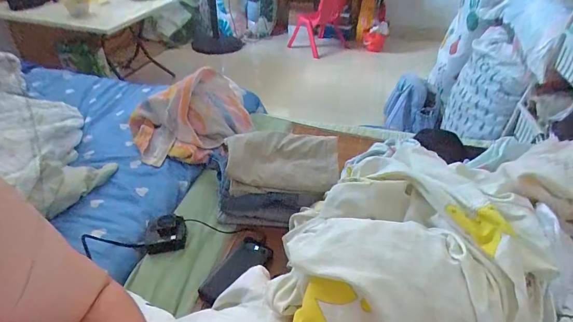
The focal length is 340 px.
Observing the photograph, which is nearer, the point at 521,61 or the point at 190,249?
the point at 190,249

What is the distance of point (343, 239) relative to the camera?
43.8 centimetres

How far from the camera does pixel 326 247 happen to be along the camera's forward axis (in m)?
0.429

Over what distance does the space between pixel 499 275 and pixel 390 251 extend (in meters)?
0.144

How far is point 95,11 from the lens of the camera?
177.8cm

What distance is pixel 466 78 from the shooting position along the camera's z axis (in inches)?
65.11

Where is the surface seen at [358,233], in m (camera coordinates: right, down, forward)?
(0.093, 0.094, 0.441)

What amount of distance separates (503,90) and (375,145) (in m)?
0.853

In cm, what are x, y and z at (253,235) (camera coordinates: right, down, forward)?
(-7.4, 16.7, 76.9)

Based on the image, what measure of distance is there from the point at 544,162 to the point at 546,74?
80.3 centimetres

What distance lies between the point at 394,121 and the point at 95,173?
1.596 m

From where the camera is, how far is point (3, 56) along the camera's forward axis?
1.263 metres

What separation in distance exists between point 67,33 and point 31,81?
0.696 metres

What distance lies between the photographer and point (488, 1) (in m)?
1.914

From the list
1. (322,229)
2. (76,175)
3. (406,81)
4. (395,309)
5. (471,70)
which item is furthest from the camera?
(406,81)

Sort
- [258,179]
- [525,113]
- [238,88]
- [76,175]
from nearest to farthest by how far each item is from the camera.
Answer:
[258,179], [76,175], [238,88], [525,113]

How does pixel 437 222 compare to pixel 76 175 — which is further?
pixel 76 175

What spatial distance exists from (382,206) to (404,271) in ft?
0.667

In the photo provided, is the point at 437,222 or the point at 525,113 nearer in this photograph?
the point at 437,222

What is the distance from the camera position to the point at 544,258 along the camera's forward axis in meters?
0.436

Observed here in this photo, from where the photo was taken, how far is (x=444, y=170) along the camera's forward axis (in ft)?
1.900

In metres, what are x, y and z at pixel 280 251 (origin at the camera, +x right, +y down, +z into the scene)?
(-0.013, 0.193, 0.727)

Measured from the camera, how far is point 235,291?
55.5cm
